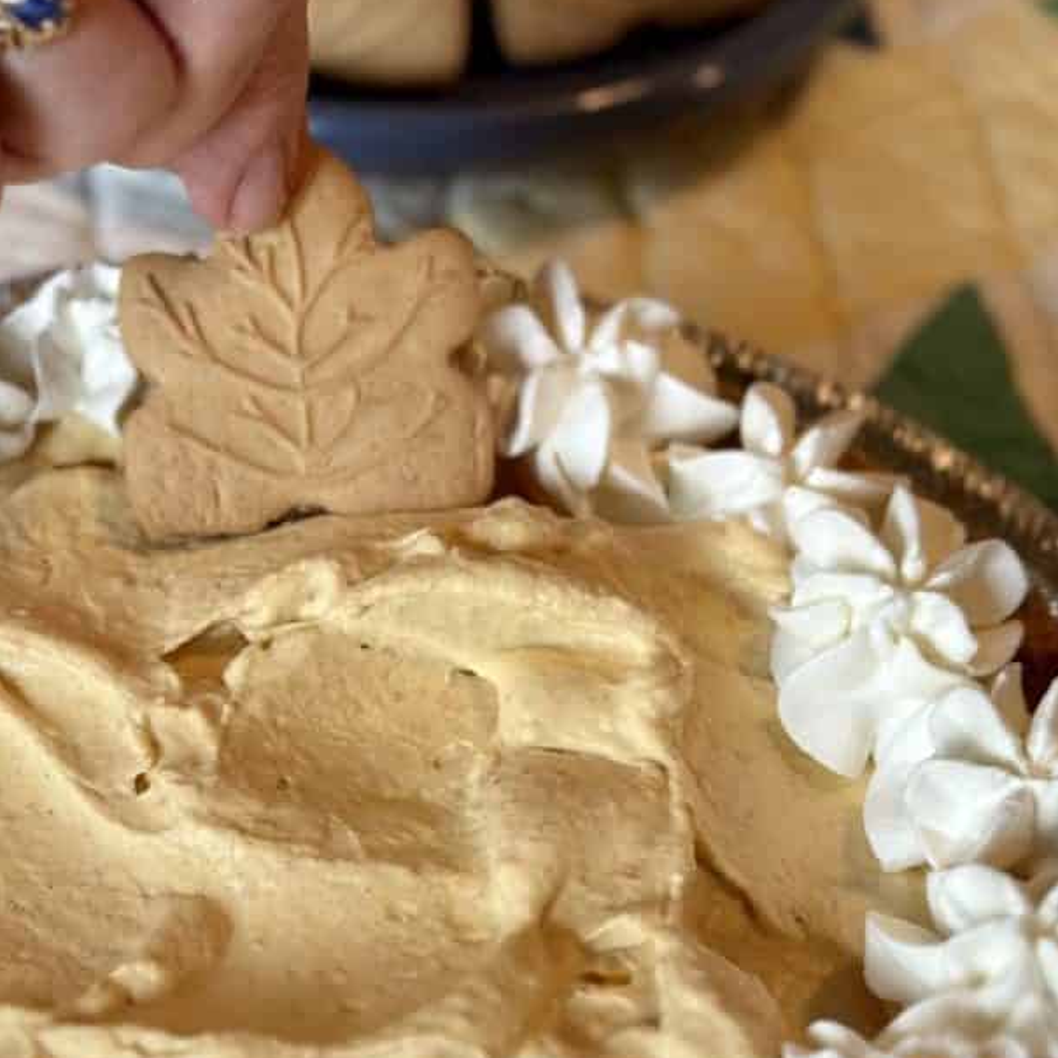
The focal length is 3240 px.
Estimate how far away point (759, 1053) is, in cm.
41.3
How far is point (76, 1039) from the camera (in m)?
0.414
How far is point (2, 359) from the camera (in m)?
0.506
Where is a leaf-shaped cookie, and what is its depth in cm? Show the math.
Position in the image: (305, 370)
Edge pixels: (125, 431), (477, 314)
Size in the image = √((477 - 125)² + (431 - 314)²) = 371 px
Real size ≈ 5.4 cm
Depth = focal length · real size / size in the image = 3240 · 5.4 / 371 = 47.2 cm
